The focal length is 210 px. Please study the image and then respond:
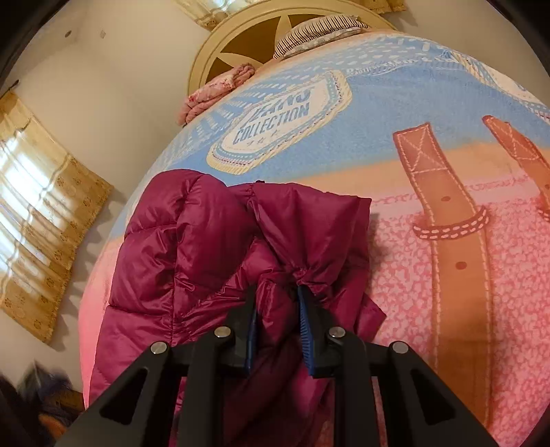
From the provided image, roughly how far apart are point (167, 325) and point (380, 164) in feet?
0.693

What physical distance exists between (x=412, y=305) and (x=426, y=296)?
1.0cm

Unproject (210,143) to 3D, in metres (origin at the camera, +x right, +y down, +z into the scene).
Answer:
(-0.175, -0.249, 0.497)

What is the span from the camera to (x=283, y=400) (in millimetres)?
92

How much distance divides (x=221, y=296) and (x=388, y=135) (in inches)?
8.68

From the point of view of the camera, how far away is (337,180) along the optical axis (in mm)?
193

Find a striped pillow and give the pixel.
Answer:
(316, 31)

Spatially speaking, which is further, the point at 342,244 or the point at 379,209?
the point at 379,209

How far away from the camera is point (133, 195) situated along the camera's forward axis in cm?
88.4

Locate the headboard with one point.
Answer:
[213,45]

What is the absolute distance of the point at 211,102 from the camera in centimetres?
107.7

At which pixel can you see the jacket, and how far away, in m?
[193, 248], 0.115 m

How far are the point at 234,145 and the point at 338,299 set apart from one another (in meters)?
0.374

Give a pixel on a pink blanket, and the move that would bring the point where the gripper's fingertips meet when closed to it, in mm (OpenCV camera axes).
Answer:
[220, 89], offset (-346, -928, 885)

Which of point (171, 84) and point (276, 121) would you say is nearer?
point (276, 121)

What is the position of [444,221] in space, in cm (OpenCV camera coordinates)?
(11.5, -1.1, 11.2)

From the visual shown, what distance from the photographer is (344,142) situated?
0.219 metres

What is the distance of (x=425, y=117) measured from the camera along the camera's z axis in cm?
16.8

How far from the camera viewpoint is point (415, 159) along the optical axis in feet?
0.500

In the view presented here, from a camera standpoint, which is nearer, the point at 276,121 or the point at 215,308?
the point at 215,308

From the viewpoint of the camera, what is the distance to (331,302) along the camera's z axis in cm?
11.5
